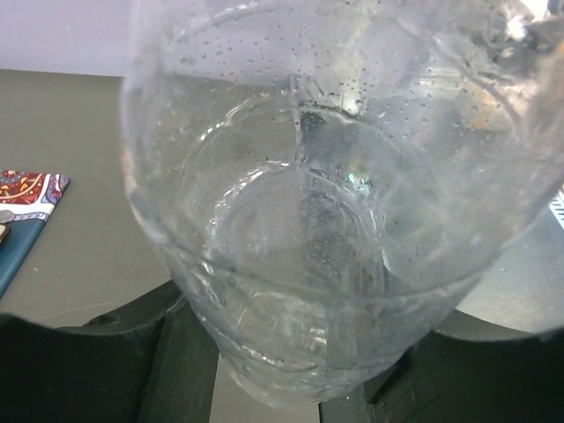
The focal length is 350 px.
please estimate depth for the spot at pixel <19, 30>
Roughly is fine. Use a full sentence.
By my estimate, the spot at pixel <19, 30> is 28 inches from the camera.
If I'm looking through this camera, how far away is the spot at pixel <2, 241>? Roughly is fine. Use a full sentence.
The picture puts the spot at pixel <2, 241> at a depth of 18 inches.
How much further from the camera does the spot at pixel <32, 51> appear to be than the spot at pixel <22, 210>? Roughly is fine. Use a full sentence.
Depth-wise, the spot at pixel <32, 51> exceeds the spot at pixel <22, 210> by 9 inches.
